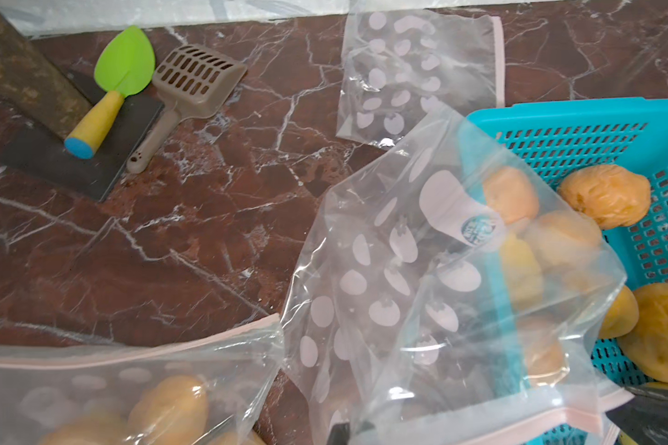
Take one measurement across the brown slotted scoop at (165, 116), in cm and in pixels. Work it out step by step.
Actual span ≈ 18.3 cm
Opposite edges: (126, 167), (216, 52)
Apparent span = √((216 - 126)² + (167 - 52)²) = 146 px
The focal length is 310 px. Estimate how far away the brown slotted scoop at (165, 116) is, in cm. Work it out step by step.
Distance from the camera = focal length × actual span / apparent span = 310 × 18.3 / 146 = 38.9 cm
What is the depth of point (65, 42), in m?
0.42
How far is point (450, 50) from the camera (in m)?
0.44
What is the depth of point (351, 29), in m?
0.42
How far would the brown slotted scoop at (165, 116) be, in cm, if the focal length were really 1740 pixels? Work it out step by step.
Distance from the camera = focal length × actual span / apparent span = 1740 × 18.3 / 146 = 218.1 cm
